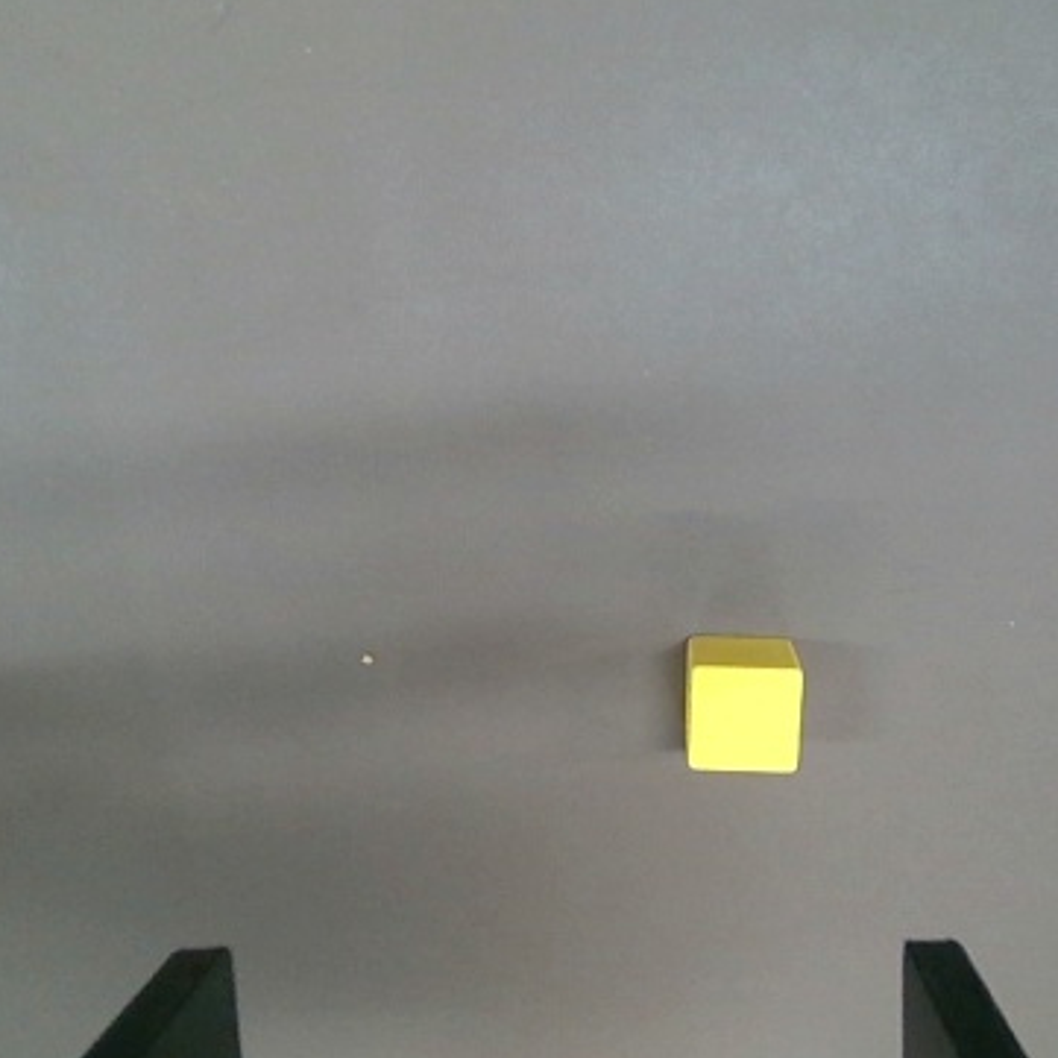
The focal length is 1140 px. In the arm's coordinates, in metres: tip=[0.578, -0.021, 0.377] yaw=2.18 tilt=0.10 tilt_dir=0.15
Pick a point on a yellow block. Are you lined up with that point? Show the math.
Yellow block: pixel (740, 678)
Spot straight below the gripper: (649, 515)
Offset right in the image ≈ 0.041 m
Offset up in the image ≈ -0.067 m
Image right, in the arm's axes = (cos(yaw), sin(yaw)) = (cos(2.18), sin(2.18)) = (-0.572, 0.820)
Image up, in the arm's axes = (-sin(yaw), cos(yaw)) = (-0.820, -0.572)
Move = offset right * image right + offset up * image up = 0.041 * (-0.572, 0.820) + (-0.067) * (-0.820, -0.572) = (0.031, 0.072) m
Goal = tip + move = (0.578, -0.021) + (0.031, 0.072) = (0.609, 0.051) m
Length of the move = sqrt(0.031^2 + 0.072^2) = 0.078 m
Lined up (within 0.02 m)? 0.078 >= 0.02, so no
